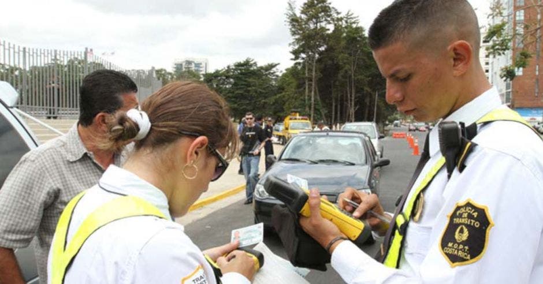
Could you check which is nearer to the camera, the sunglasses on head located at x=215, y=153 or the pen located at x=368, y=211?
sunglasses on head
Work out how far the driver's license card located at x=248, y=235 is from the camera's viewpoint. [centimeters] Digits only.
119.8
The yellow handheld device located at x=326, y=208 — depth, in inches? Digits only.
44.9
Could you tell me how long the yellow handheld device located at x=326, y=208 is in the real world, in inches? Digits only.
9.8
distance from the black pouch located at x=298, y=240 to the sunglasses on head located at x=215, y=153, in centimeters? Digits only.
28.4
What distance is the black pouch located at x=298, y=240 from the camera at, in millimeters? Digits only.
1171
